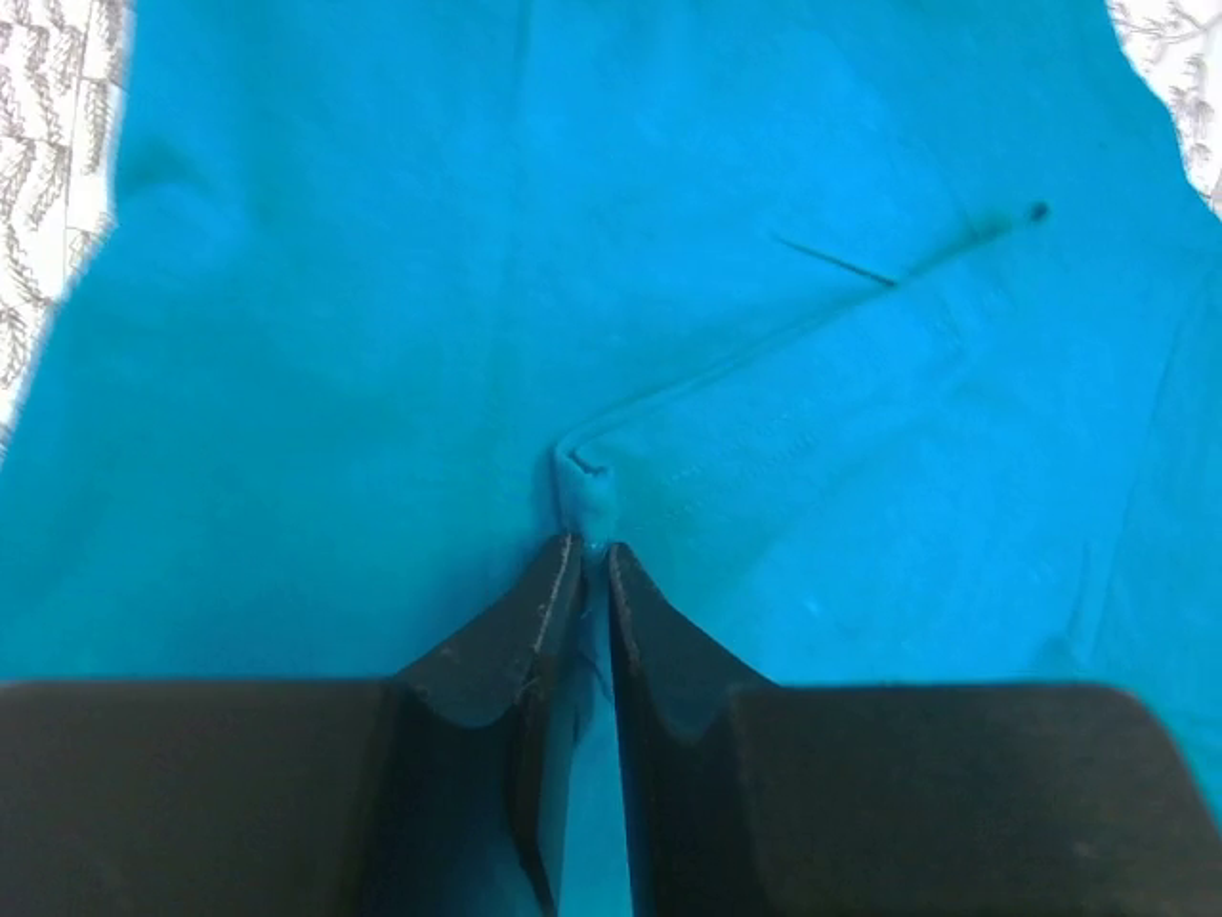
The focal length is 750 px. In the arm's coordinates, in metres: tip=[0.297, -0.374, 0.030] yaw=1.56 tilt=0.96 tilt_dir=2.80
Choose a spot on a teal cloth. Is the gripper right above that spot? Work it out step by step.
Teal cloth: pixel (812, 300)
Where the gripper would land: (580, 553)
Gap right in the image: about 0.059 m
Gap up in the image: about 0.058 m
Image right, in the arm's axes = (cos(yaw), sin(yaw)) = (cos(1.56), sin(1.56)) = (0.011, 1.000)
Image up, in the arm's axes = (-sin(yaw), cos(yaw)) = (-1.000, 0.011)
Move = gap right * image right + gap up * image up = 0.059 * (0.011, 1.000) + 0.058 * (-1.000, 0.011) = (-0.057, 0.060) m
Goal = tip + move = (0.297, -0.374) + (-0.057, 0.060) = (0.240, -0.314) m
Length of the move = sqrt((-0.057)^2 + 0.060^2) = 0.083 m
Lined up (within 0.02 m)? 0.083 >= 0.02, so no
